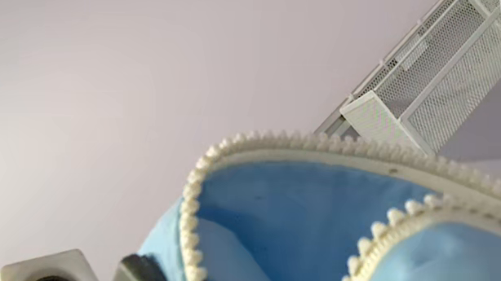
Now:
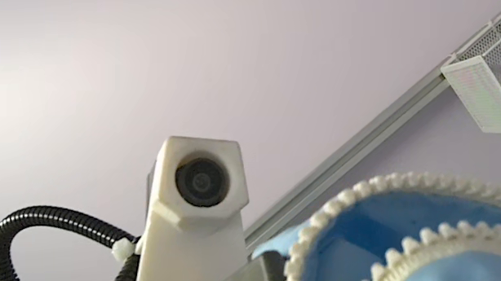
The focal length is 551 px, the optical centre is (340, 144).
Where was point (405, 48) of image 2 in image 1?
[303, 95]
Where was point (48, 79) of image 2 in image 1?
out of view
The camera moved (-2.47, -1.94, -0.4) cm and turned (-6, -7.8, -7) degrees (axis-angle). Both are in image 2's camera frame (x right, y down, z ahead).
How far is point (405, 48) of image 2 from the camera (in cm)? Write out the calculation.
Match in image 1: (303, 95)
Lens distortion: small, but non-square pixels can throw off triangulation
Depth: about 74.8 cm
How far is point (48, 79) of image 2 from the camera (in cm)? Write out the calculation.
Match in image 1: out of view, so can't triangulate
Depth: about 71.0 cm
